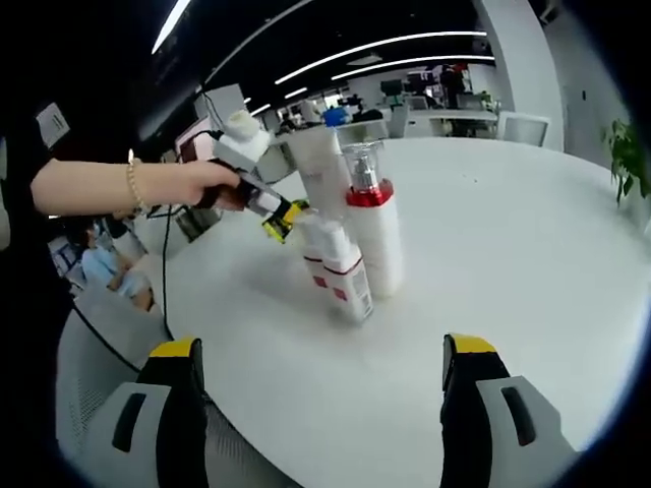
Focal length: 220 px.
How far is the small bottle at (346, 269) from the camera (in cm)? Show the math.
True span ≈ 3.3 cm
Edge pixels: (326, 275), (363, 266)
Span in pixels = √((363 − 326)² + (275 − 266)²) = 38 px
Distance from the camera = focal length × true span ÷ span in pixels = 220 × 3.3 ÷ 38 = 19.1 cm
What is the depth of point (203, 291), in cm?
36.4
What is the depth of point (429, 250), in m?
0.28
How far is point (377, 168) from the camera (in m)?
0.17
